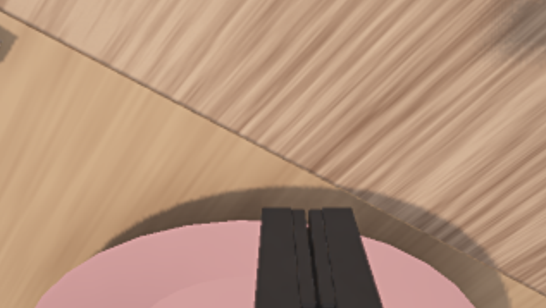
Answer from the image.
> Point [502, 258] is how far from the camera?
~24.1 cm
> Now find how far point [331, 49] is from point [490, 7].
~4.9 cm
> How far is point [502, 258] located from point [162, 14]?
~17.2 cm
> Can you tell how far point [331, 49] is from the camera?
~18.0 cm
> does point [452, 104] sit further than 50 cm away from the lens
No
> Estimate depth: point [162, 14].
~17.1 cm
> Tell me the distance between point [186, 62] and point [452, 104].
~9.1 cm
